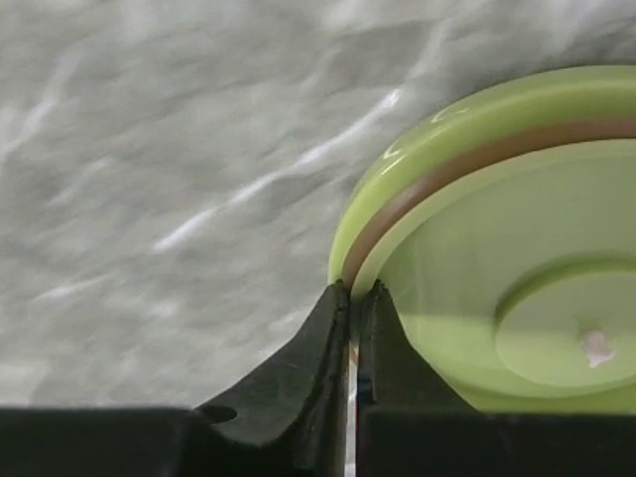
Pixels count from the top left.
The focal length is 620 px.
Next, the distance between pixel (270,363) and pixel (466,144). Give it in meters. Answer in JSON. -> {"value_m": 0.053}
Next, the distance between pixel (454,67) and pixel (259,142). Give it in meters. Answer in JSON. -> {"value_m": 0.047}
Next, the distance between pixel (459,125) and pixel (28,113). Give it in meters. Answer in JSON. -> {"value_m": 0.099}
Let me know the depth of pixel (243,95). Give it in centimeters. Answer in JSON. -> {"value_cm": 13.4}
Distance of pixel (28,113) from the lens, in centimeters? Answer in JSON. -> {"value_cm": 14.6}
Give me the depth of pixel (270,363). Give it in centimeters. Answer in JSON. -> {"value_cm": 9.7}
